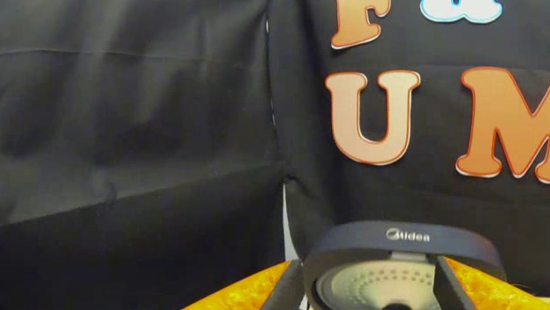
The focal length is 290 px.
[INFO] camera-to-surface at (221,260) distance: 95 centimeters
[INFO] measured depth of the surface at (154,16): 72 centimeters
[INFO] the surface at (327,170) range from camera: 108 centimeters
